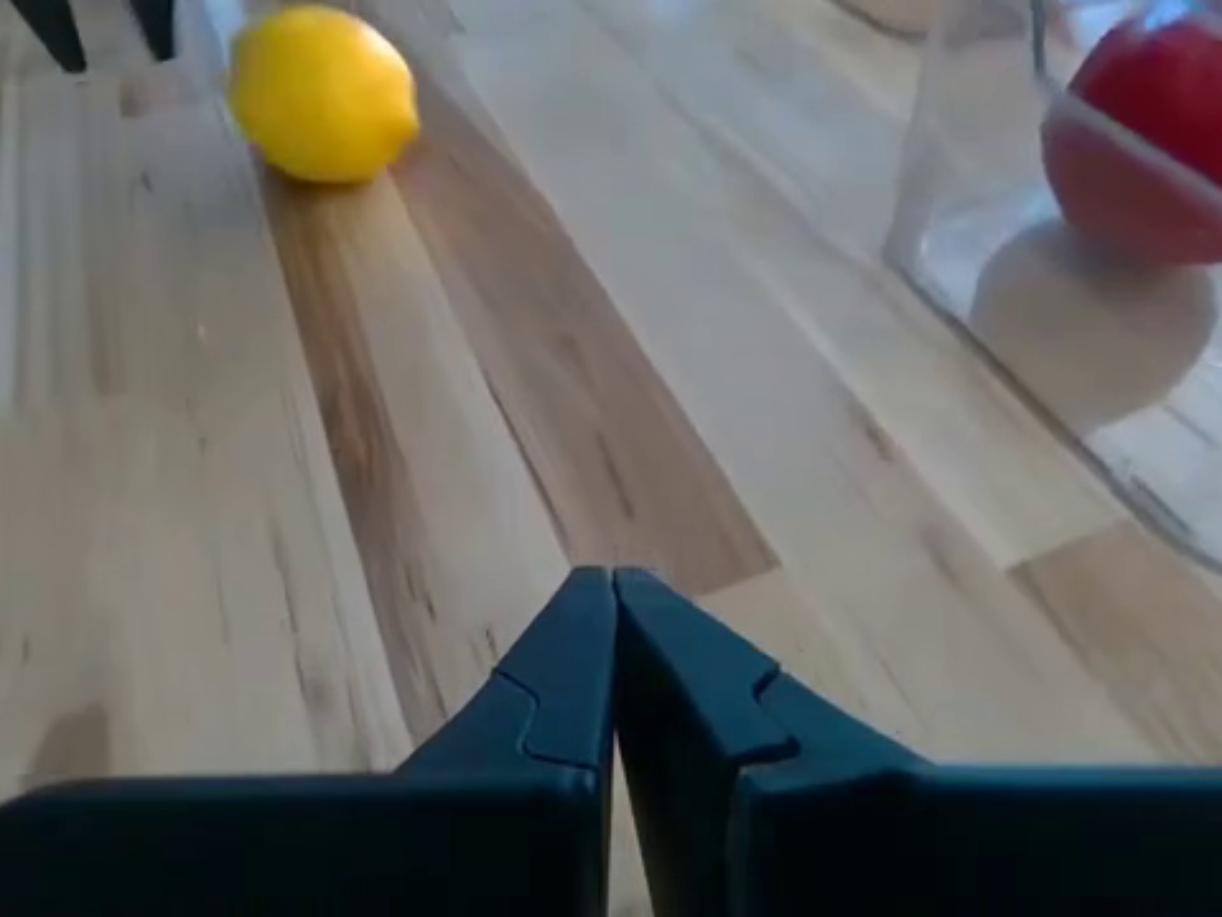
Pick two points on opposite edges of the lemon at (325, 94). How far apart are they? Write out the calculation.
Actual span ≈ 5.7 cm
Edges: (230, 94), (413, 94)
Span in pixels = 413 - 230 = 183 px
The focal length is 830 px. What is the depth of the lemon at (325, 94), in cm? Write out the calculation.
Depth = focal length * actual span / span in pixels = 830 * 5.7 / 183 = 25.9 cm
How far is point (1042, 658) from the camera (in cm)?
17.0
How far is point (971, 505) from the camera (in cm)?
19.4
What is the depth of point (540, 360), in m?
0.229
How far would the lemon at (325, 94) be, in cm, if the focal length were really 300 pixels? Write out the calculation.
Depth = focal length * actual span / span in pixels = 300 * 5.7 / 183 = 9.3 cm
